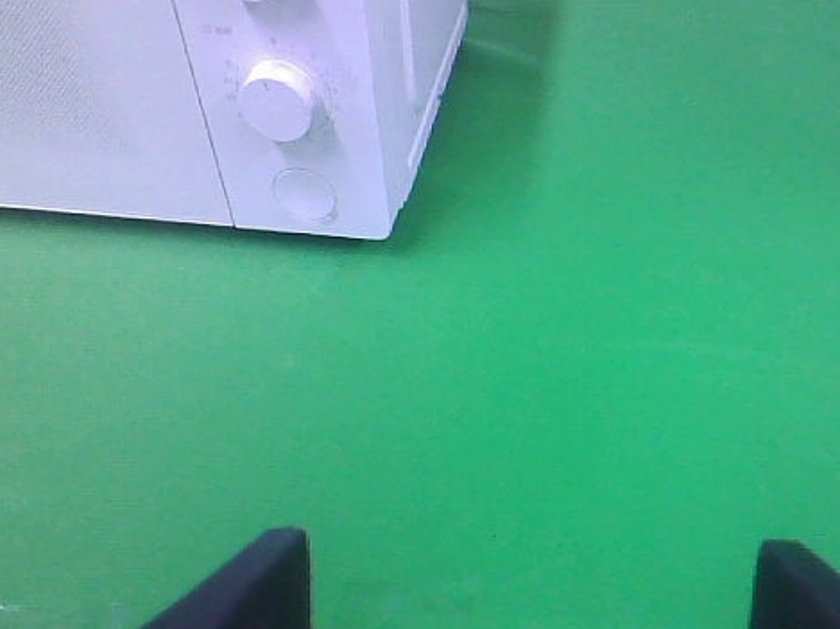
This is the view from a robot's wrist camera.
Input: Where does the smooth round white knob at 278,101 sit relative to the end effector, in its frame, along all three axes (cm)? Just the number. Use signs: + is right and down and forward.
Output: -12.0, -3.5, 35.9
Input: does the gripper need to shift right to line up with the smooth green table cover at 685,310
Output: Yep
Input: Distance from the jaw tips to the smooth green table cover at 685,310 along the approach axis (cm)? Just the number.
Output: 38.6
